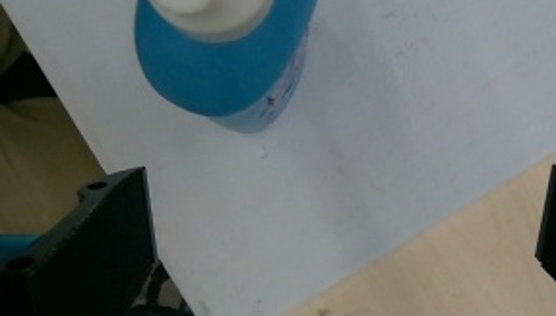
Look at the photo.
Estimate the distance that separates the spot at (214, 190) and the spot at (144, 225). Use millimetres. 198
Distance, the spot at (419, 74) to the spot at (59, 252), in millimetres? 271
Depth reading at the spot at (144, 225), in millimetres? 99
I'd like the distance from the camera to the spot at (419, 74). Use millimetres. 291
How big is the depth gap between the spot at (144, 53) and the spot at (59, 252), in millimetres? 71
